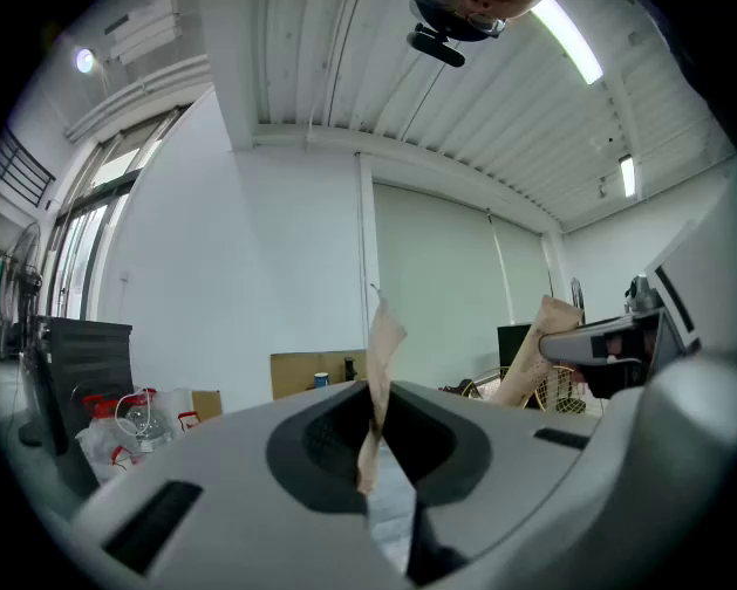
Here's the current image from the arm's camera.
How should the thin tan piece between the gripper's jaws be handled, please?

Gently, as it looks thin and easily creased.

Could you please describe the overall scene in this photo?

This is a wide-angle view of an indoor room with pale walls, a ribbed white ceiling and bright strip lights. A grey and black gripper fills the foreground, with windows and a dark cabinet on the left. Various items, including plastic bags and brown panels, sit further back.

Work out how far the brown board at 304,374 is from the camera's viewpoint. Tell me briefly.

Around 92.5 centimetres.

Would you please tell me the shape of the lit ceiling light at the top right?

It is a long, narrow strip.

